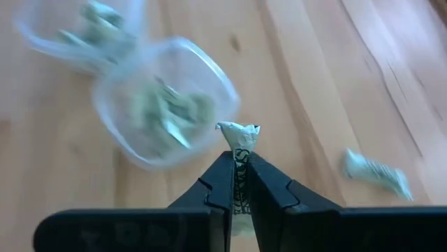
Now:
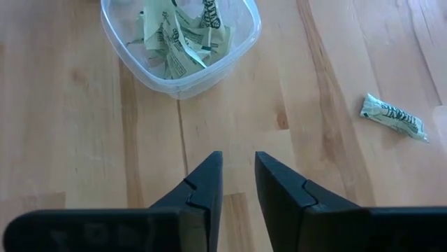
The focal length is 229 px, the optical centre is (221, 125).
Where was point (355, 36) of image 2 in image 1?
[332, 95]
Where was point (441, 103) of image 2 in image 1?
[421, 155]
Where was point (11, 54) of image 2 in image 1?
[17, 131]
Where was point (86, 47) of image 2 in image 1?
[84, 120]
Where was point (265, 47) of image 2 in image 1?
[249, 111]
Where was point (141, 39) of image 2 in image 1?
[131, 120]
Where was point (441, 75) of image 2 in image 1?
[416, 127]
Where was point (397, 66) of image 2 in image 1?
[374, 121]
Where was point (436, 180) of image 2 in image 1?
hidden
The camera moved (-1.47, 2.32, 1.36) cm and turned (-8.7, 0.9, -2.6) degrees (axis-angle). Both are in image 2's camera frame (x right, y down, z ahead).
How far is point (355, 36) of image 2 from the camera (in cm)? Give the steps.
Same point in image 1: (332, 95)
Lens distortion: small
Without the rotation = (332, 95) rotated by (8.7, -0.9, 2.6) degrees = (333, 64)
Shift in y = 64 - 36 = 28 px
Pixels from centre = 64 - 125 = -61 px
Depth = (focal length * move down - pixels from centre * move ahead) / shift = (229 * 2.32 - (-61) * 1.36) / 28 = (531.28 - (-82.96)) / 28 = 614.24 / 28 = 21.9 cm
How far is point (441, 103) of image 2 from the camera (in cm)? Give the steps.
Same point in image 1: (421, 155)
Lens distortion: small
Without the rotation = (421, 155) rotated by (8.7, -0.9, 2.6) degrees = (412, 129)
Shift in x = 412 - 441 = -29 px
Pixels from centre = 412 - 221 = 191 px
Depth = (focal length * move right - pixels from centre * move ahead) / shift = (229 * (-1.47) - 191 * 1.36) / (-29) = (-336.63 - 259.76) / (-29) = -596.39 / (-29) = 20.6 cm
